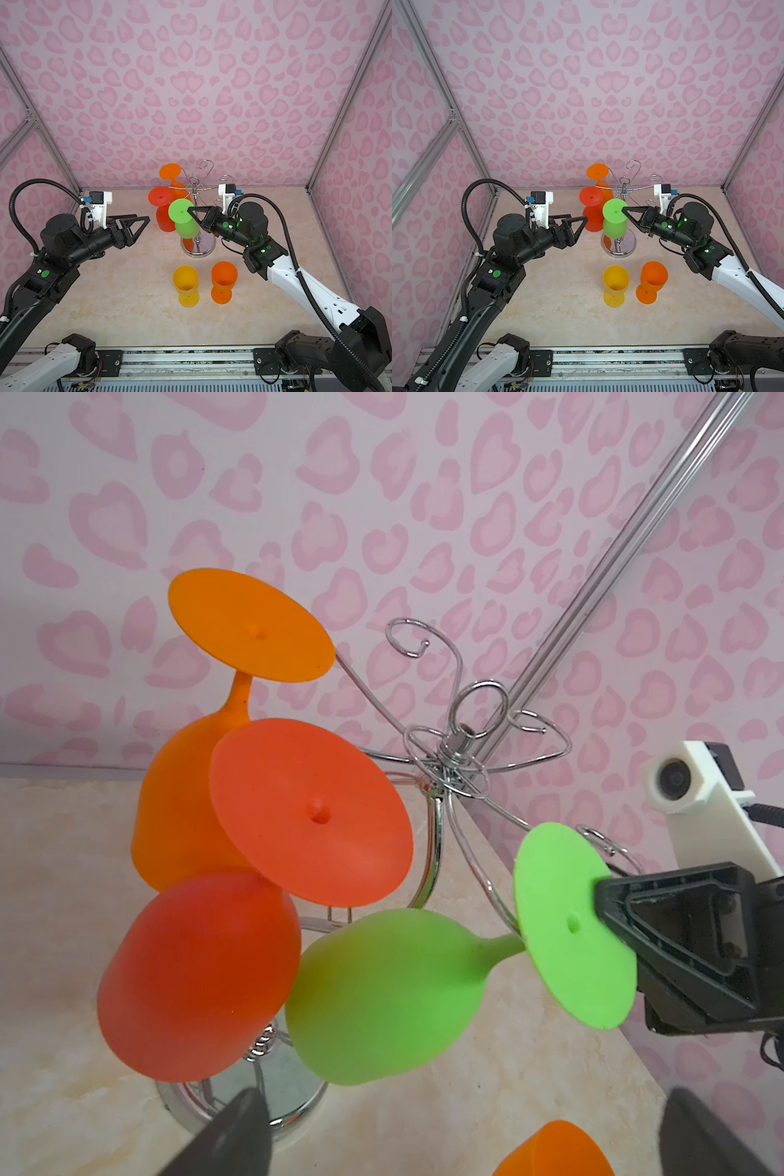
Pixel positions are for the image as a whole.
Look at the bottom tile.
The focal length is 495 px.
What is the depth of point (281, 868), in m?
0.154
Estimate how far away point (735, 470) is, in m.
0.698
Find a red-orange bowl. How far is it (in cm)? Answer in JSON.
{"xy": [200, 975], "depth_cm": 20.0}
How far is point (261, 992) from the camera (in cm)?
21.8
